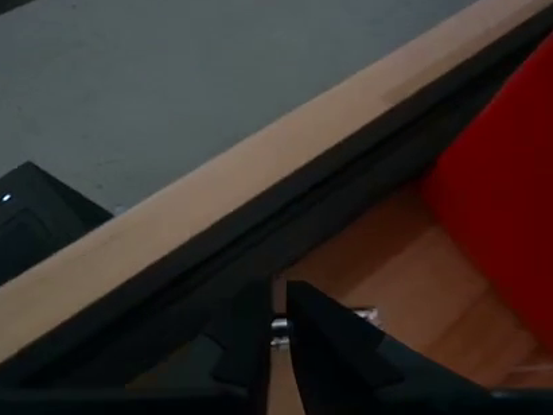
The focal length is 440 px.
Which is farther from the spot the photo was taken from, pixel x=459, y=251 or pixel x=176, y=19?
pixel x=176, y=19
Would you say pixel x=63, y=311 sits under 20 cm away from the camera? True or false?
true
Please determine whether pixel x=112, y=8 is closer to the camera than pixel x=80, y=330. True or false?
false
In this picture, how far from the camera is pixel x=127, y=151?
91.2 cm
From this vantage point, how far off is pixel x=245, y=22?
108.9 cm
How much is the distance from pixel x=245, y=22 to pixel x=112, y=8?
33.2 cm
